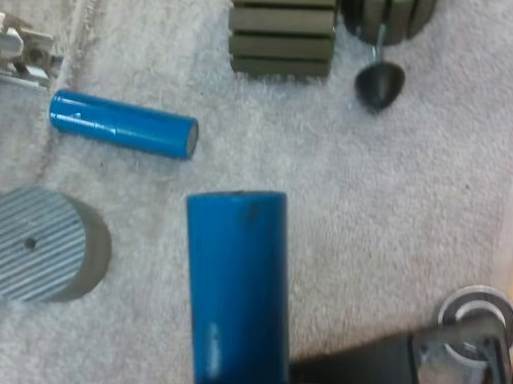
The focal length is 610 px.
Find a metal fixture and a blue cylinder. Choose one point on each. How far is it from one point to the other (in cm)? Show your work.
Metal fixture: pixel (43, 243), depth ≈ 25.4 cm
Blue cylinder: pixel (133, 126), depth ≈ 26.4 cm
Difference in the image plane ≈ 6.1 cm
Depth difference = 26.4 − 25.4 = 1.0 cm
Distance = √(difference in the image plane² + depth difference²) = √(6.1² + 1.0²) = 6.2 cm
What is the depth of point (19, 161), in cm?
29.0
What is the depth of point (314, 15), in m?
0.233
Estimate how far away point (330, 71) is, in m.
0.266
